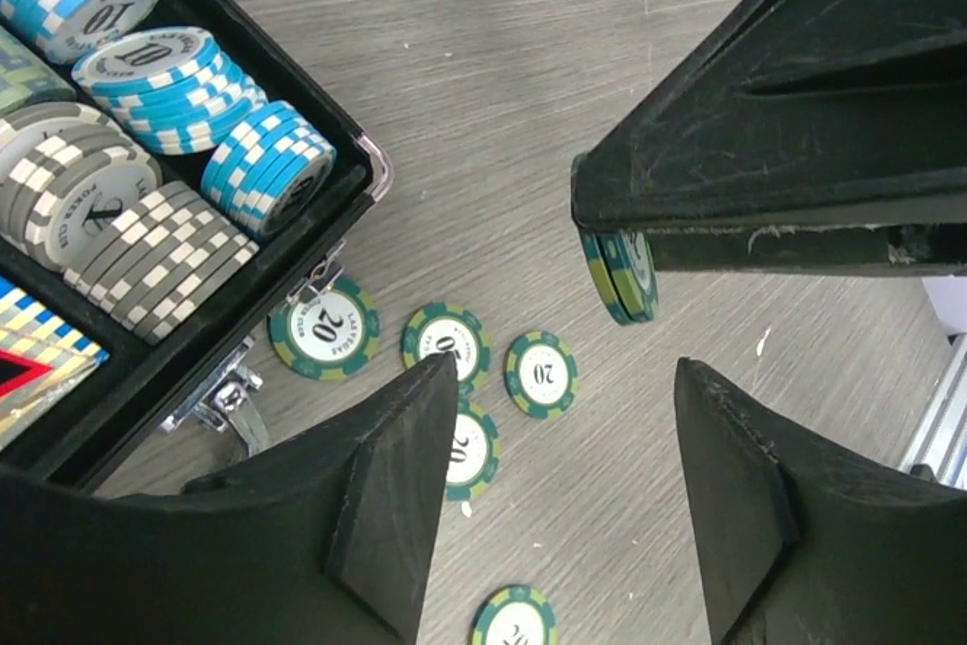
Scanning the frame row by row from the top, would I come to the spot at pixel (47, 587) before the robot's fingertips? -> No
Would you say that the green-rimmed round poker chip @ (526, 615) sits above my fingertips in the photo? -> No
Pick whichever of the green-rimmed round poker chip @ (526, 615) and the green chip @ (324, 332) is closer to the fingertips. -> The green chip
